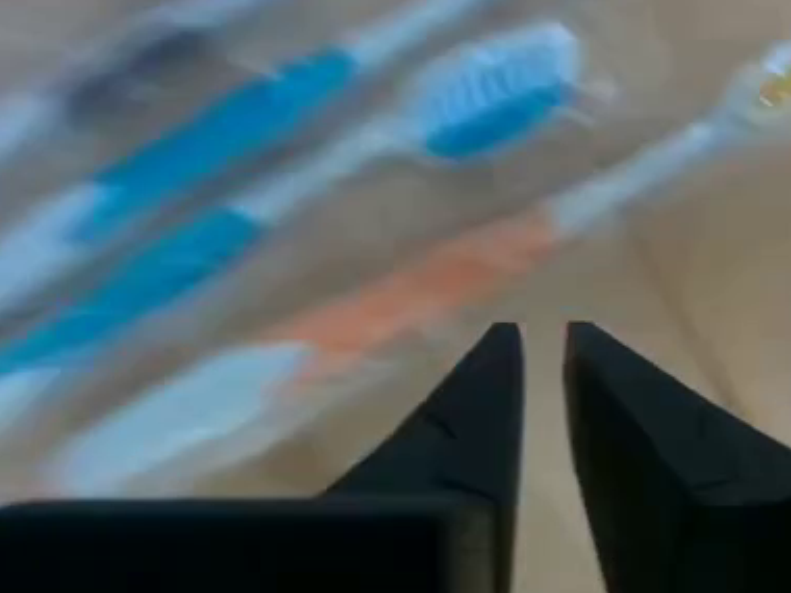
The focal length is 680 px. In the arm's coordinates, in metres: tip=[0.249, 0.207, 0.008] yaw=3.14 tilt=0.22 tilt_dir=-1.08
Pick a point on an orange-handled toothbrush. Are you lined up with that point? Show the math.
Orange-handled toothbrush: pixel (450, 269)
Spot straight below the gripper: (556, 319)
Error right in the image ≈ -0.020 m
Error up in the image ≈ 0.010 m
Image right, in the arm's axes = (cos(yaw), sin(yaw)) = (cos(3.14), sin(3.14)) = (-1.000, 0.002)
Image up, in the arm's axes = (-sin(yaw), cos(yaw)) = (-0.002, -1.000)
Move = error right × image right + error up × image up = -0.020 × (-1.000, 0.002) + 0.010 × (-0.002, -1.000) = (0.020, -0.010) m
New position = tip + move = (0.249, 0.207) + (0.020, -0.010) = (0.269, 0.197) m
Length of the move = √(0.020² + (-0.010)²) = 0.022 m
Lined up (within 0.02 m)? 0.022 ≥ 0.02, so no
